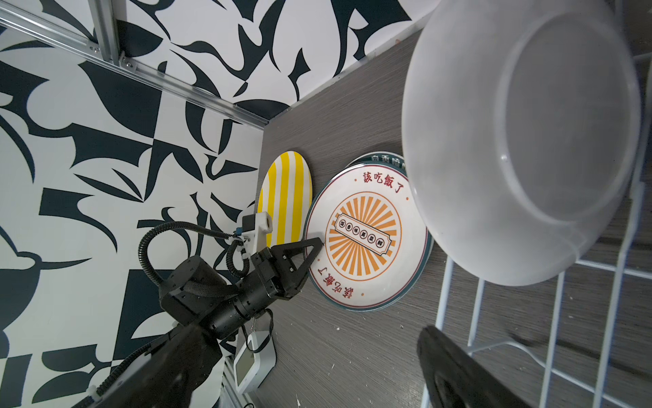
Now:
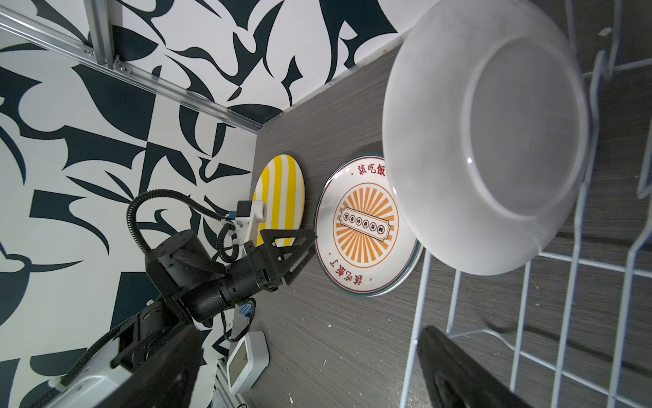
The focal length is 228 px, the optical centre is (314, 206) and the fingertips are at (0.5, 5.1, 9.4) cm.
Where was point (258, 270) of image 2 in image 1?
[267, 280]
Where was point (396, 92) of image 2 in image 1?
[418, 80]
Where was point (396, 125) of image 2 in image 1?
[417, 118]
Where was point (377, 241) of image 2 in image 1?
[375, 254]
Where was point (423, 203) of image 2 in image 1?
[446, 206]
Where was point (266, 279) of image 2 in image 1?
[276, 288]
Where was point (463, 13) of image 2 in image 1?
out of view
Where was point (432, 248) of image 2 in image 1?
[454, 254]
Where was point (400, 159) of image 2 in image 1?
[420, 156]
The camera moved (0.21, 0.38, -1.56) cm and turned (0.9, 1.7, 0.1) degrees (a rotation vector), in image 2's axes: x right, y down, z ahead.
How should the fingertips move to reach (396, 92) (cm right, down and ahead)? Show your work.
Same point in image 1: (418, 80)
Lens distortion: small
Without the rotation = (418, 80) rotated by (-0.9, -1.7, -0.1) degrees = (409, 86)
Disparity in x = 409 - 396 = 13 px
Pixels from centre = 409 - 314 = 95 px
Depth = (focal length × move right - pixels from centre × move ahead) / disparity = (228 × 0.21 - 95 × (-1.56)) / 13 = (47.88 - (-148.2)) / 13 = 196.08 / 13 = 15.1 cm
Right of the camera ≈ 5.5 cm
Down from the camera ≈ -7.0 cm
From the fingertips = (right, down, depth) - fingertips = (5.5, -7.0, 15.1) - (0.5, 5.1, 9.4) = (5.0, -12.1, 5.7) cm
Would closing now pinch that exact spot? no
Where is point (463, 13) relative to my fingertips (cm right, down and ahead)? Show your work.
Same point in image 1: out of view, so can't triangulate
Estimated depth ≈ 13.5 cm
Right of the camera ≈ 8.9 cm
Down from the camera ≈ -10.6 cm
From the fingertips = (right, down, depth) - fingertips = (8.9, -10.6, 13.5) - (0.5, 5.1, 9.4) = (8.4, -15.7, 4.1) cm
Would closing now pinch that exact spot? no
